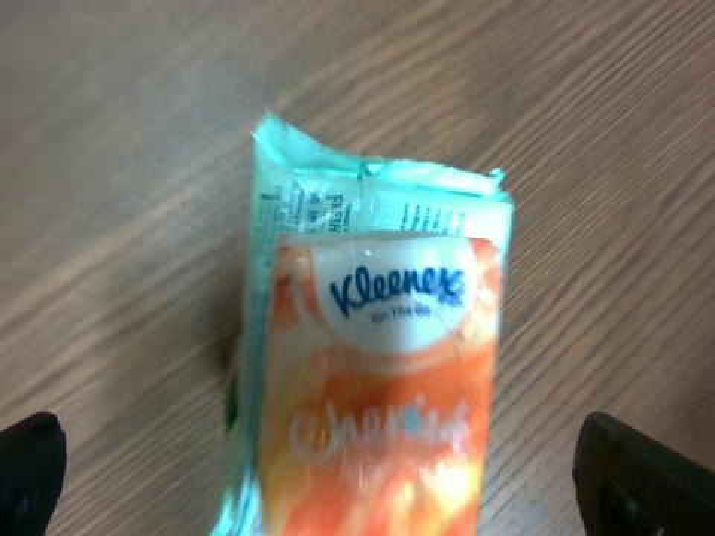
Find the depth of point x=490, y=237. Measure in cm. 13.8 cm.
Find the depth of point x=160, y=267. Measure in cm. 21.9 cm.
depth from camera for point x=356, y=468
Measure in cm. 10.8 cm.
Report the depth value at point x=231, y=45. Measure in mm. 223 mm.
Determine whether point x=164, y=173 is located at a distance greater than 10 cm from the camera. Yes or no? Yes.
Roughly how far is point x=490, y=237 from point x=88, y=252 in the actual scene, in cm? 17.6 cm.
